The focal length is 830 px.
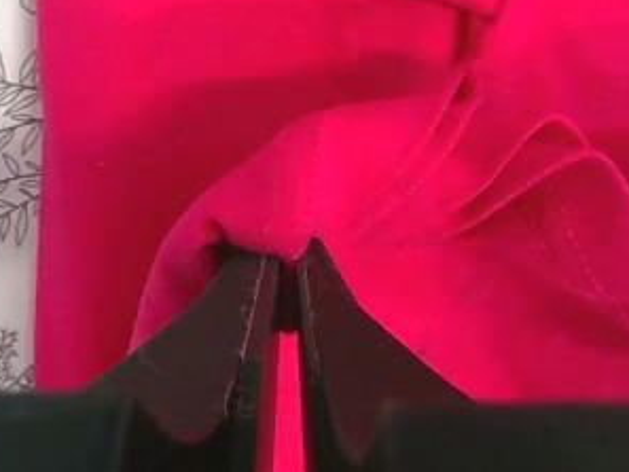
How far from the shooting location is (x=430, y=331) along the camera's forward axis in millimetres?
187

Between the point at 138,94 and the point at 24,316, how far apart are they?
0.057m

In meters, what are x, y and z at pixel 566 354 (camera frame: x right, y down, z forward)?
(0.055, 0.025, 0.185)

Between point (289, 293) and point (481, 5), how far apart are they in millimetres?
122

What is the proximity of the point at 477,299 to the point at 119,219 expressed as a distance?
0.265 feet

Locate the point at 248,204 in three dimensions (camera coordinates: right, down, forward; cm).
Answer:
(-1.1, -0.5, 13.4)

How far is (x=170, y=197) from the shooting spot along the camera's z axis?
0.618 feet

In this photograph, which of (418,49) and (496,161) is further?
(418,49)

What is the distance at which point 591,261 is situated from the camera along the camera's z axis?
16.5 centimetres

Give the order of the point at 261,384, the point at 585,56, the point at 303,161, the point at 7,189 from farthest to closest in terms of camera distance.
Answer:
1. the point at 585,56
2. the point at 7,189
3. the point at 303,161
4. the point at 261,384

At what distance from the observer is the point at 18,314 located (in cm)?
18.8

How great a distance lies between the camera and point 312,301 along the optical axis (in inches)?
4.25

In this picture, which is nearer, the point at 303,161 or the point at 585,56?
the point at 303,161

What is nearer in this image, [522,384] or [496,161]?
[496,161]

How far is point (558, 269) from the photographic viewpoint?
169mm

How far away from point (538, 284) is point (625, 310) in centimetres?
1.8

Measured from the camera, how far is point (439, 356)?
19.0 centimetres

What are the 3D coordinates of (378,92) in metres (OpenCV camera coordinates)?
(0.016, -0.036, 0.207)

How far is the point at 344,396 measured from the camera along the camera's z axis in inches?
3.09

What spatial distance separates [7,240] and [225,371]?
0.113m

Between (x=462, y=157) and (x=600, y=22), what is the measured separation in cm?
10.7

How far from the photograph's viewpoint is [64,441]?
3.4cm

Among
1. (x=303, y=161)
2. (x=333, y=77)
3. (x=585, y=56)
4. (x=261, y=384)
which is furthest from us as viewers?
(x=585, y=56)
